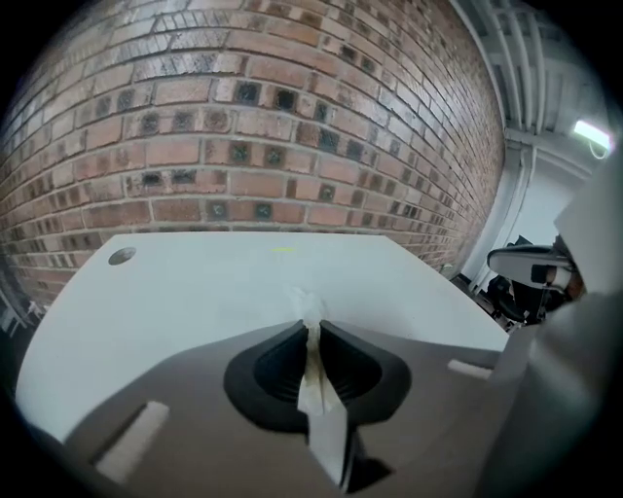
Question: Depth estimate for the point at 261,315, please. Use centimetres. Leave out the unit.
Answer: 15.4

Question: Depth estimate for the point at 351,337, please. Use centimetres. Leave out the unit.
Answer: 7.6

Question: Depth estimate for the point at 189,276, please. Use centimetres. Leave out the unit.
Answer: 17.1

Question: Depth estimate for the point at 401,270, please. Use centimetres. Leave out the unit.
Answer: 30.5

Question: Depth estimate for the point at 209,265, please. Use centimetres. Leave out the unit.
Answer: 20.2

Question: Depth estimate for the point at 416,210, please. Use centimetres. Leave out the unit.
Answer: 52.7

